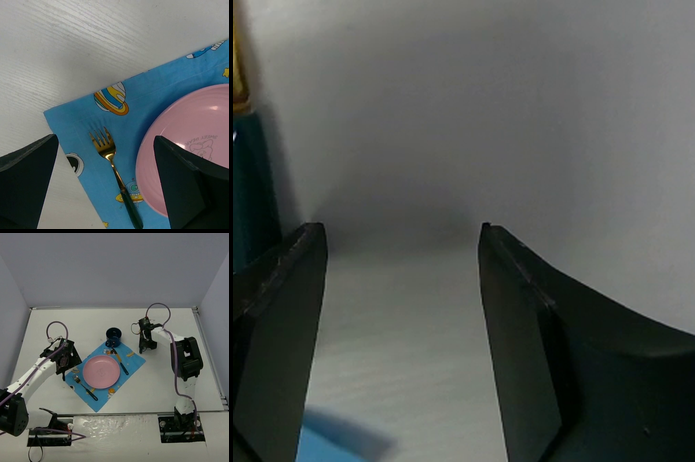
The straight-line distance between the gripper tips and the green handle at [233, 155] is 1.9 inches.
